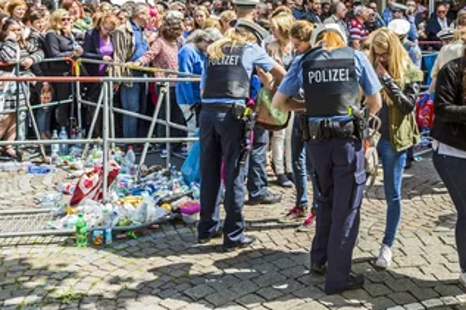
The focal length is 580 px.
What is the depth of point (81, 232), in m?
4.910
